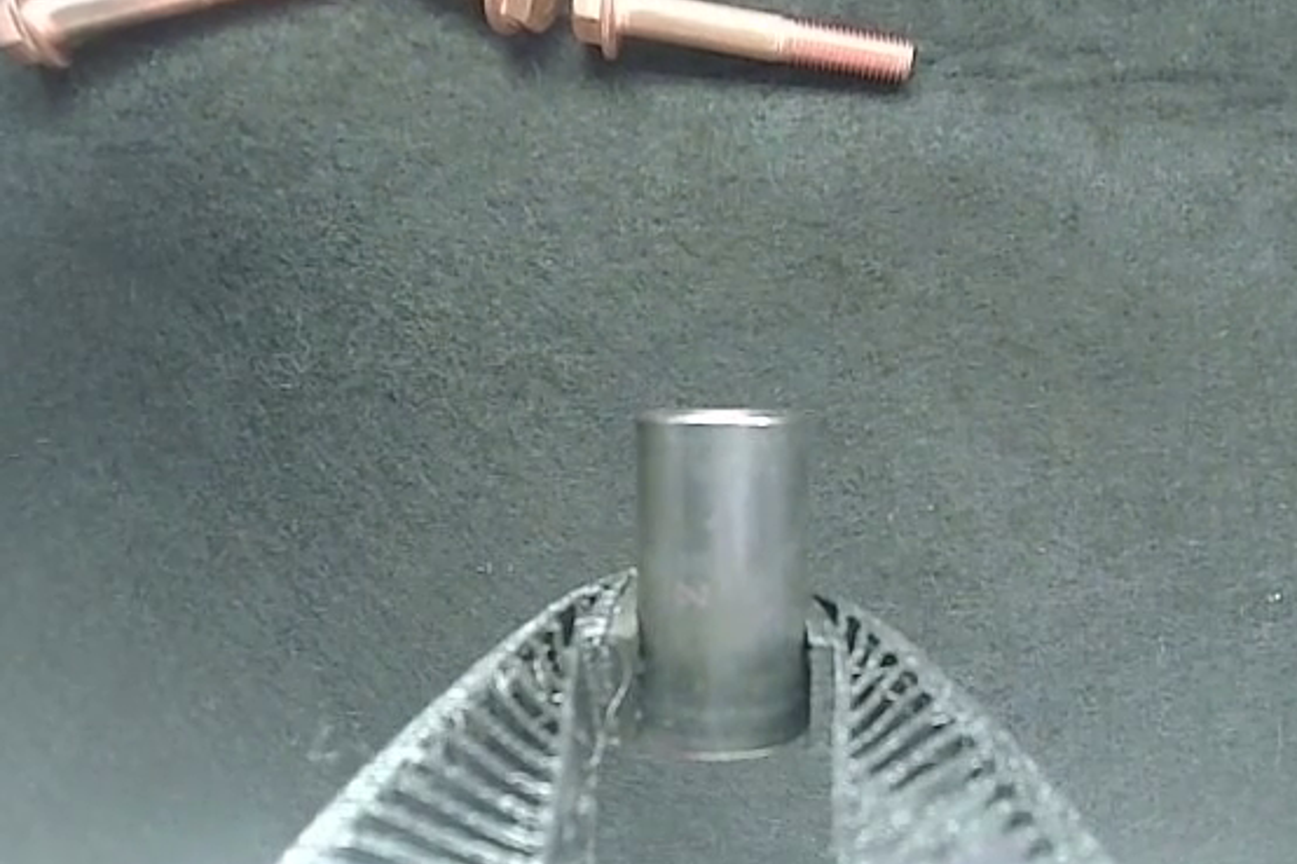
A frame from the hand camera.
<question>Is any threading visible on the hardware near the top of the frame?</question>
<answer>Yes, on the rightmost piece.</answer>
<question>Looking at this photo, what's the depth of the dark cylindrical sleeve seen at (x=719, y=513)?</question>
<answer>11.2 cm.</answer>
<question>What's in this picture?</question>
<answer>A ribbed two-finger gripper is around a dark grey metal part on a dark fuzzy surface, with copper-coloured bolts along the top edge.</answer>
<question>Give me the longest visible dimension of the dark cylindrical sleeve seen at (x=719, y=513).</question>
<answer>3.8 cm.</answer>
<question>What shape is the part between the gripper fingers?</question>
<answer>It's a smooth, straight cylinder.</answer>
